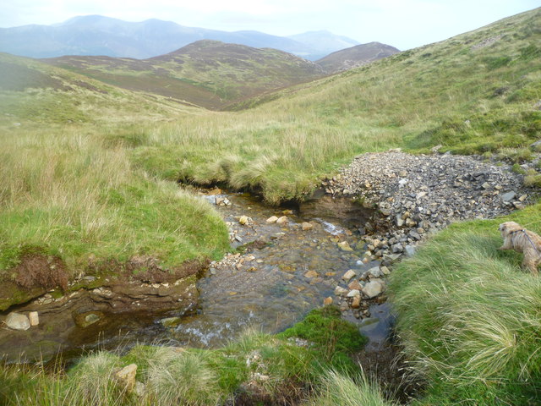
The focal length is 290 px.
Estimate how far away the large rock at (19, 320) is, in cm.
403.9
